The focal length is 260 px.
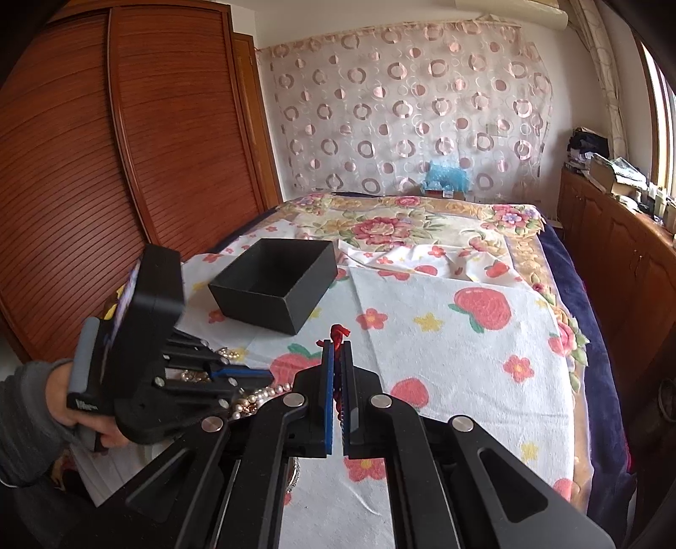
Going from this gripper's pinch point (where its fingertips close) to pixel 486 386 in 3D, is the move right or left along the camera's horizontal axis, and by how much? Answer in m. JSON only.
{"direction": "right", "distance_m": 0.138}

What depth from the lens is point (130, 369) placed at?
10.1cm

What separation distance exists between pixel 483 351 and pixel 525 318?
85mm

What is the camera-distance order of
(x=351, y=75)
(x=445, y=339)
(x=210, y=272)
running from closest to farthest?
(x=445, y=339) → (x=210, y=272) → (x=351, y=75)

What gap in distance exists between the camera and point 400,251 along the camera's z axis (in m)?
0.92

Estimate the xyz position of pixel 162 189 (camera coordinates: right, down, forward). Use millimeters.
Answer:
(-710, -388, 834)

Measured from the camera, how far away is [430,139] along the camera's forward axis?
1676mm

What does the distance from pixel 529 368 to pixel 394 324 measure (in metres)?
0.16

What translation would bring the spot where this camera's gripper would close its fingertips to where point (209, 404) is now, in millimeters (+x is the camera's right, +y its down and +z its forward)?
(-91, 48, 24)

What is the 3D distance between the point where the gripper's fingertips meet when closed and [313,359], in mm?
143

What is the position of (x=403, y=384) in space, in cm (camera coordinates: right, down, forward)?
(6.1, 9.2, 22.3)

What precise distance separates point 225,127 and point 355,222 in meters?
0.84

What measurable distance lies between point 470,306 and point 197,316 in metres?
0.38

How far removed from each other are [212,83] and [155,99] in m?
0.35

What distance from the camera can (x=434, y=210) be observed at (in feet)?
3.96

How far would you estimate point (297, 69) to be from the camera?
1.61 m

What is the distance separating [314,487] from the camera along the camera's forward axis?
0.15m

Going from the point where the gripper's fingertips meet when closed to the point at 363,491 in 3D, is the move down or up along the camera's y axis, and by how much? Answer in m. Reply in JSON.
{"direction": "down", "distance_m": 0.118}

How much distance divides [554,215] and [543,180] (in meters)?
0.31

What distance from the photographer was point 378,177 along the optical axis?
2009 millimetres

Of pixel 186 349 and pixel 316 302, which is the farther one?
pixel 316 302

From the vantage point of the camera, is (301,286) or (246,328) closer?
(301,286)

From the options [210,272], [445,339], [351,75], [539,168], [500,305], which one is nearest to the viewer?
[445,339]

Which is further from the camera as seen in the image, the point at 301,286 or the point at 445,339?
the point at 301,286

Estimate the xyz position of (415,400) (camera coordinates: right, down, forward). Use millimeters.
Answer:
(70, 102, 206)

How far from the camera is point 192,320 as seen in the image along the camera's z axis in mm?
346

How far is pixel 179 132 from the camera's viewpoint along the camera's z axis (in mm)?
830
